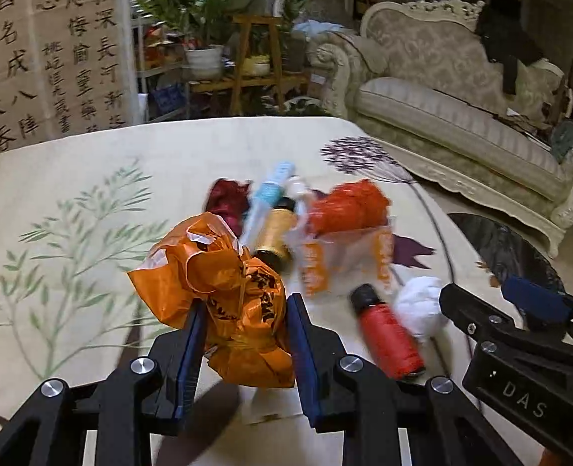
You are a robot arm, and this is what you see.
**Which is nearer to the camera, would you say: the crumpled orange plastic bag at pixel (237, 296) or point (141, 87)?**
crumpled orange plastic bag at pixel (237, 296)

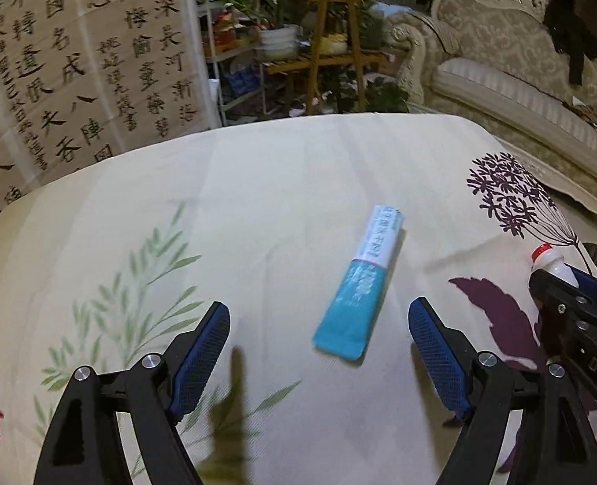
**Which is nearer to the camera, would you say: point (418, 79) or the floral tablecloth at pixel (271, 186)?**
floral tablecloth at pixel (271, 186)

